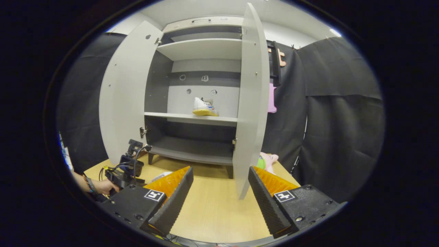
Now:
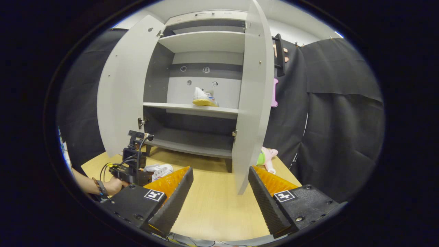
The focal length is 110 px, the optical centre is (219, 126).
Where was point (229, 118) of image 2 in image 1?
[229, 126]
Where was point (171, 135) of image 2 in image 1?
[173, 144]
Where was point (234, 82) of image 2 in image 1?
[233, 89]
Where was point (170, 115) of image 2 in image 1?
[171, 124]
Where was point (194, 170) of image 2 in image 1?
[196, 175]
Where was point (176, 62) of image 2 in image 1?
[175, 70]
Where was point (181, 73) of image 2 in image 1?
[180, 81]
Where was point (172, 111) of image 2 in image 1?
[173, 120]
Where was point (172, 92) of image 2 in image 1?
[172, 102]
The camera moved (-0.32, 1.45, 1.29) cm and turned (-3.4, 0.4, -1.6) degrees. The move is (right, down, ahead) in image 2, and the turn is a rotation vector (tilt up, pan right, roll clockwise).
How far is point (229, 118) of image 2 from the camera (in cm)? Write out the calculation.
Same point in image 1: (229, 126)
Lens distortion: small
Without the rotation = (229, 126) rotated by (3.4, -0.4, 1.6) degrees = (228, 120)
Parallax in y = 120 - 118 = 2 px, too small to triangulate
Depth ≈ 66.6 cm
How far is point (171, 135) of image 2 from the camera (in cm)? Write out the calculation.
Same point in image 1: (173, 144)
Lens distortion: too large to triangulate
Depth ≈ 57.6 cm
